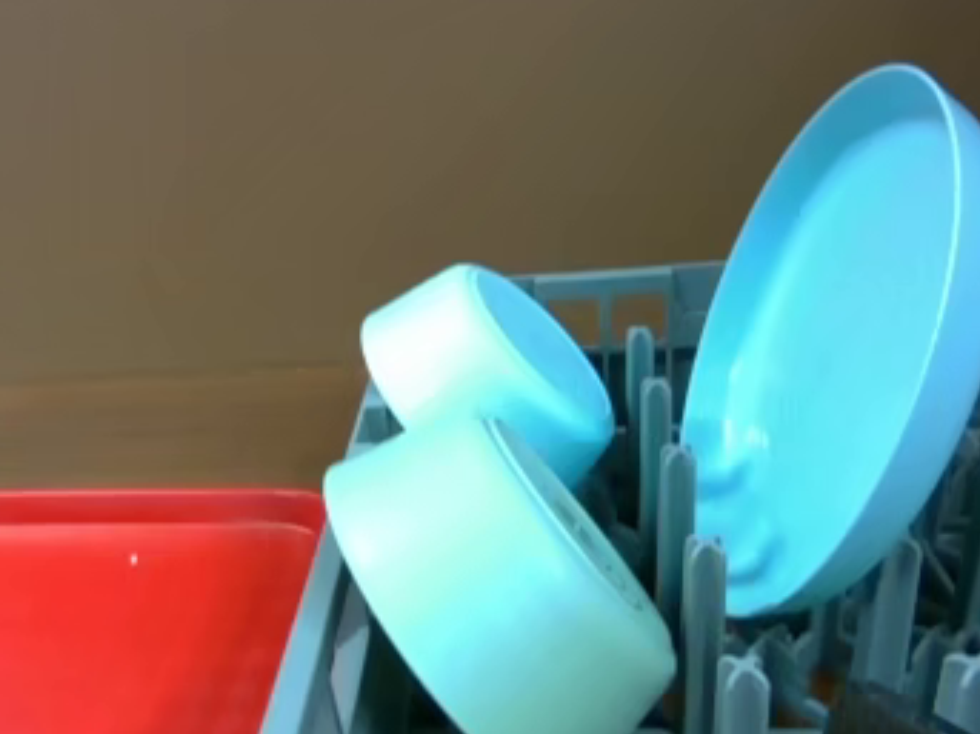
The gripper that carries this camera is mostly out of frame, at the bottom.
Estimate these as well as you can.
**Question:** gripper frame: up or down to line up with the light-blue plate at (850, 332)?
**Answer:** Down

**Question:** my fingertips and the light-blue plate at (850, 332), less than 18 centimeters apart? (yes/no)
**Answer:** No

